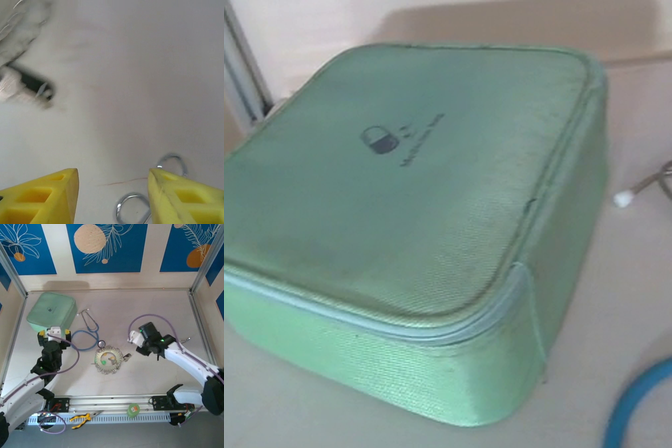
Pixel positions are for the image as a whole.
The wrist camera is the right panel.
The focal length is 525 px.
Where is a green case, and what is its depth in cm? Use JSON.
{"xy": [402, 221], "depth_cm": 27.3}
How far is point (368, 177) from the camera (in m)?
0.311
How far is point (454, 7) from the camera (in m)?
0.550
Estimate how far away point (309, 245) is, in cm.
27.3
